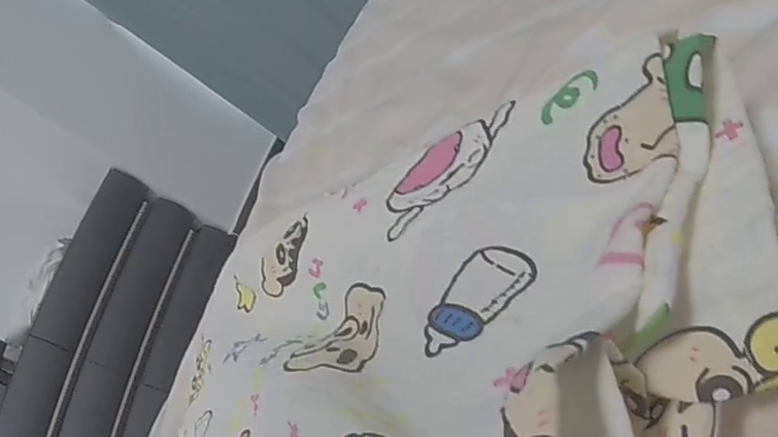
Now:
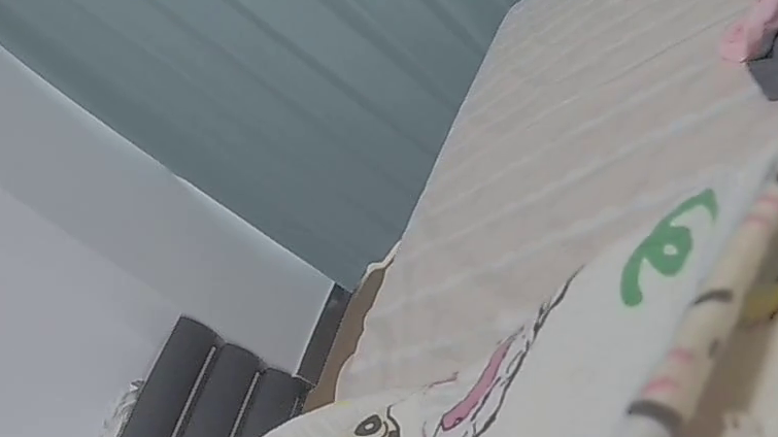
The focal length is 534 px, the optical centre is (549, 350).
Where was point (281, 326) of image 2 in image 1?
[217, 181]
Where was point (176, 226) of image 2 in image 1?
[108, 73]
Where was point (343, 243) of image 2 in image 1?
[282, 92]
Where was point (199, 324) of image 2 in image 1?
[130, 177]
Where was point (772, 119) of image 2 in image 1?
out of view
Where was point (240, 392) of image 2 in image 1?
[173, 249]
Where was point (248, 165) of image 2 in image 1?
[187, 7]
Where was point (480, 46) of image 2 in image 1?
out of view
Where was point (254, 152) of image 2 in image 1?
out of view
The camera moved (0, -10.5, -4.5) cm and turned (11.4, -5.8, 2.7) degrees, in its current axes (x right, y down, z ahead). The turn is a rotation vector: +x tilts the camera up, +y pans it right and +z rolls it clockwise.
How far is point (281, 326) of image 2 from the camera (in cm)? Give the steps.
Match in image 1: (217, 181)
Lens distortion: too large to triangulate
Depth by eye ≈ 192.4 cm
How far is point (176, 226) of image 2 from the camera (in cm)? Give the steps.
Match in image 1: (108, 73)
Lens distortion: too large to triangulate
Depth by eye ≈ 164.1 cm
